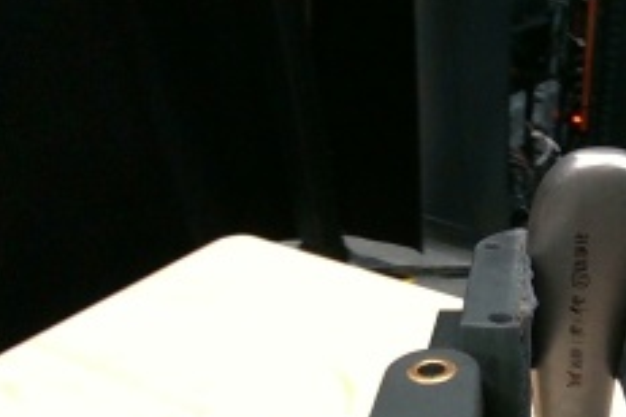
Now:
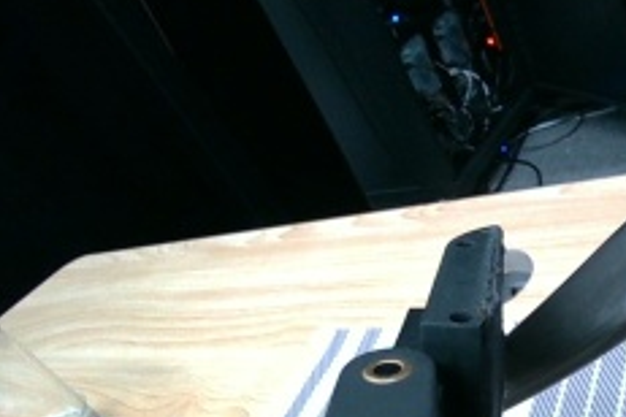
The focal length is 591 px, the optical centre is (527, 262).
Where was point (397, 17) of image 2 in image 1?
[513, 68]
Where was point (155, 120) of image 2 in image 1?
[261, 75]
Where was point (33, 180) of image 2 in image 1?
[130, 90]
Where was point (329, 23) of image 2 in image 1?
[460, 54]
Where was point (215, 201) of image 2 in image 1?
[277, 168]
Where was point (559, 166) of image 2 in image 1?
hidden
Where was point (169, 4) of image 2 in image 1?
out of view
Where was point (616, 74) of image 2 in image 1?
out of view
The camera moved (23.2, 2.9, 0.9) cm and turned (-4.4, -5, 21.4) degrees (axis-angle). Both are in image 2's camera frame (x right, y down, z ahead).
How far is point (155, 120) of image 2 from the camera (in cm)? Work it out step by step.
In image 1: (261, 75)
Lens distortion: small
Corrected for the turn = (261, 75) rotated by (4.4, 5, -21.4) degrees = (259, 133)
Disparity in x = 259 - 155 = 104 px
Pixels from centre = 259 - 527 = -268 px
Depth = (focal length * move right - pixels from centre * move ahead) / disparity = (591 * 23.2 - (-268) * 0.9) / 104 = (13711.2 - (-241.2)) / 104 = 13952.4 / 104 = 134.2 cm
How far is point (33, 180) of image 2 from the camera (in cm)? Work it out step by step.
In image 1: (130, 90)
Lens distortion: small
Corrected for the turn = (130, 90) rotated by (4.4, 5, -21.4) degrees = (154, 195)
Disparity in x = 154 - 33 = 121 px
Pixels from centre = 154 - 527 = -373 px
Depth = (focal length * move right - pixels from centre * move ahead) / disparity = (591 * 23.2 - (-373) * 0.9) / 121 = (13711.2 - (-335.7)) / 121 = 14046.9 / 121 = 116.1 cm
